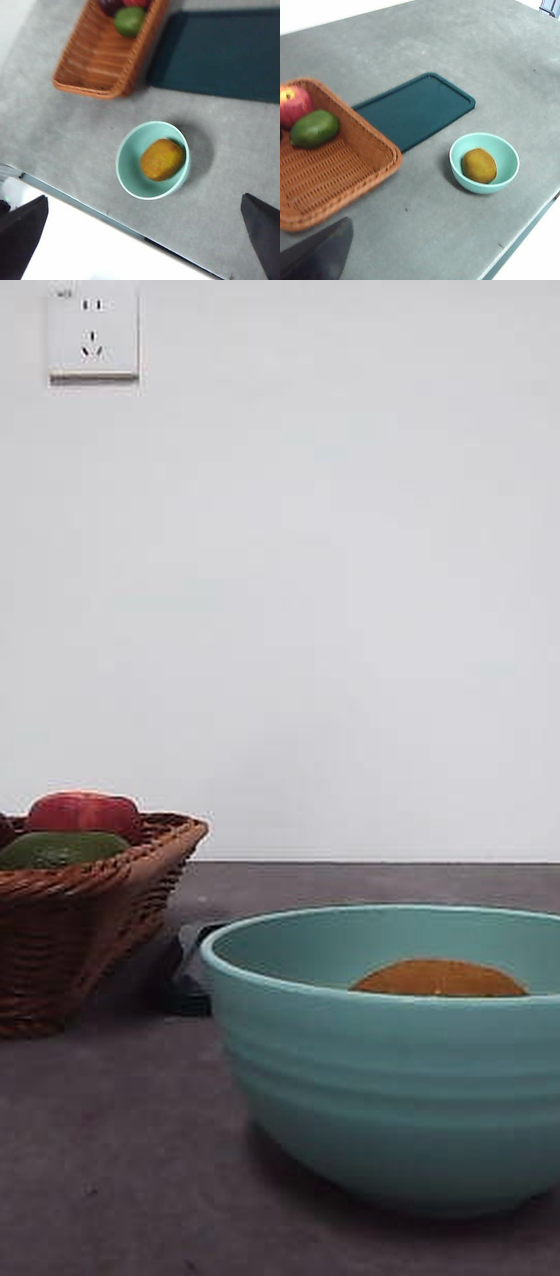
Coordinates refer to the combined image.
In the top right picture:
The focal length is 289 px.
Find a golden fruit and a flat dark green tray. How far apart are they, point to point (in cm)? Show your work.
Golden fruit: at (479, 165), depth ≈ 49.9 cm
Flat dark green tray: at (415, 108), depth ≈ 63.3 cm
Gap across the image ≈ 17.6 cm
Depth gap = 63.3 - 49.9 = 13.4 cm
Straight-line distance = √(gap across the image² + depth gap²) = √(17.6² + 13.4²) = 22.1 cm
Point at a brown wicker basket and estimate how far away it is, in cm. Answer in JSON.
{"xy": [323, 173], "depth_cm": 48.4}
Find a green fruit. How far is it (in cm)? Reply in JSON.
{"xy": [314, 128], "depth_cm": 48.6}
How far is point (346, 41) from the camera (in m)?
0.78
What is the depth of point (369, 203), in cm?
46.8
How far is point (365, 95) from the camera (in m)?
0.65
